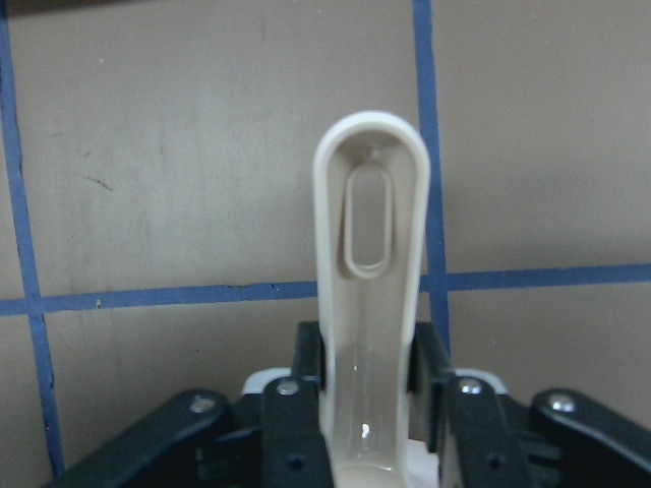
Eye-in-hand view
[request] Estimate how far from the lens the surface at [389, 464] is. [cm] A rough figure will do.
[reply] 16
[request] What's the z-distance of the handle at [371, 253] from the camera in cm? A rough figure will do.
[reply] 25
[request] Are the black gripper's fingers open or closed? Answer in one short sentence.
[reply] The fingers are closed on the white object between them.
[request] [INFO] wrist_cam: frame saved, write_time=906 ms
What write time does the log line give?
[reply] 906 ms
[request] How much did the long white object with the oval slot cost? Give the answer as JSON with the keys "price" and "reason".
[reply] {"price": null, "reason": "The price can't be told from the photo."}
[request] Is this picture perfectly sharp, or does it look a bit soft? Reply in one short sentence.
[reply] It looks a bit soft, with fine detail slightly blurred.
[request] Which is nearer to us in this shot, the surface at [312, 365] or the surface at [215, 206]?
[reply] surface at [312, 365]
